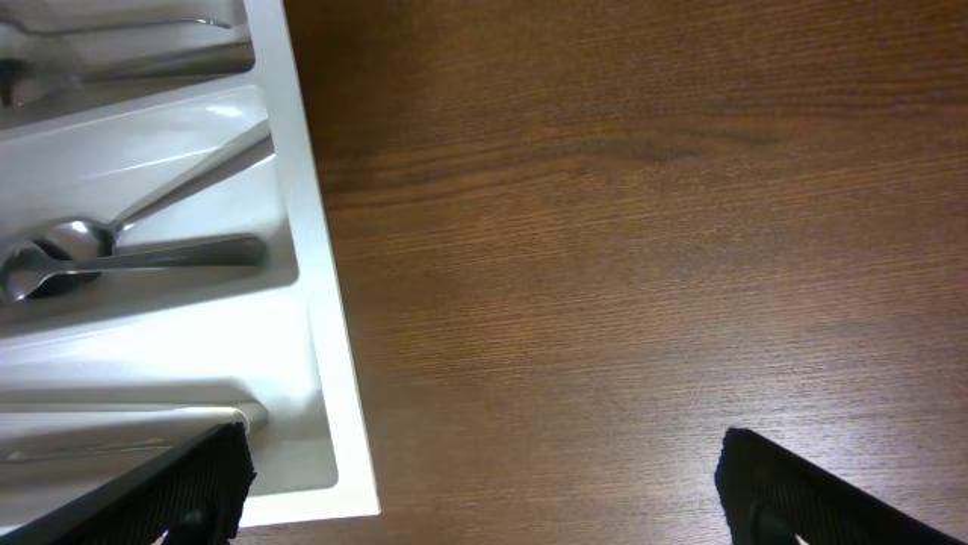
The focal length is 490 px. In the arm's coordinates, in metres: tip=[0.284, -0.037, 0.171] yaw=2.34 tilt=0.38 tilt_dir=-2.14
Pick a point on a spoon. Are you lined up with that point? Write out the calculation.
Spoon: at (27, 265)
Spot straight below the gripper: (510, 313)
Offset right in the picture ~ -0.293 m
Offset up in the picture ~ 0.024 m
Picture right, in the arm's axes = (cos(yaw), sin(yaw)) = (cos(2.34), sin(2.34)) = (-0.696, 0.718)
Picture up, in the arm's axes = (-sin(yaw), cos(yaw)) = (-0.718, -0.696)
Move = offset right * picture right + offset up * picture up = -0.293 * (-0.696, 0.718) + 0.024 * (-0.718, -0.696) = (0.187, -0.227) m
New position = tip + move = (0.284, -0.037) + (0.187, -0.227) = (0.471, -0.264) m
Distance to move = sqrt(0.187**2 + (-0.227)**2) = 0.294 m
Lined up (within 0.02 m)? 0.294 >= 0.02, so no
